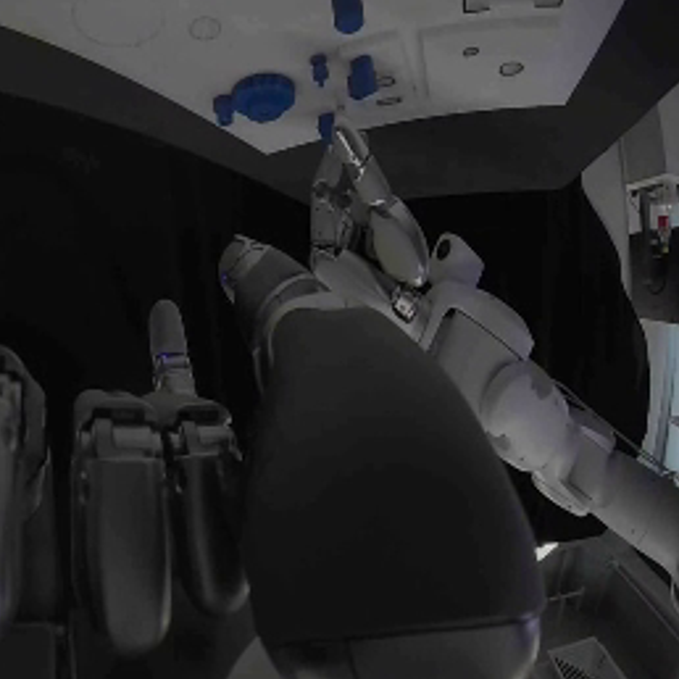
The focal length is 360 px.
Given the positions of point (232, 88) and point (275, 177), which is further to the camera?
point (275, 177)

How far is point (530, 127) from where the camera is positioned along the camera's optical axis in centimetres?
42.2

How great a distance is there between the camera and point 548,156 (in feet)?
1.700

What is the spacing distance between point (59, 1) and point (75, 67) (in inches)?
2.98

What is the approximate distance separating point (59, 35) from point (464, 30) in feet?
0.985

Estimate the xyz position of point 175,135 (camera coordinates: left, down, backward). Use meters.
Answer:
(0.188, -0.202, -0.367)

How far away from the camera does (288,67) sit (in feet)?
0.911

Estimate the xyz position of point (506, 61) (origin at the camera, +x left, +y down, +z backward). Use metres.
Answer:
(-0.157, -0.192, -0.269)

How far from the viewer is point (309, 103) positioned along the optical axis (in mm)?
348

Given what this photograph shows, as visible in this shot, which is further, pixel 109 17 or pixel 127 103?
pixel 127 103

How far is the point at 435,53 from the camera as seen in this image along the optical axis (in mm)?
265

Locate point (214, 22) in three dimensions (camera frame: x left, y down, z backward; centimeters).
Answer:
(7.8, -18.4, -20.4)

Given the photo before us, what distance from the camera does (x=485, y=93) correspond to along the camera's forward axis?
33.2 centimetres

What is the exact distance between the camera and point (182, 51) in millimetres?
225

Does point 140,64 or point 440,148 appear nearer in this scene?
point 140,64

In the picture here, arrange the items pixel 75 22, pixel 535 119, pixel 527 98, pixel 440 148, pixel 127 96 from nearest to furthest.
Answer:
1. pixel 75 22
2. pixel 127 96
3. pixel 527 98
4. pixel 535 119
5. pixel 440 148

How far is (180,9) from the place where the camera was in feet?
0.596

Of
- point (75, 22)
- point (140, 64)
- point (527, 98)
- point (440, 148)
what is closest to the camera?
point (75, 22)

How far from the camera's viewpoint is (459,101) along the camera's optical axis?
351 millimetres

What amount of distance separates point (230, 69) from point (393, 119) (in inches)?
8.19

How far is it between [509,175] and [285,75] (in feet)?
1.631

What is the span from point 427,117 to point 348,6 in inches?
10.30

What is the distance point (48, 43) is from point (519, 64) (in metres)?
0.382
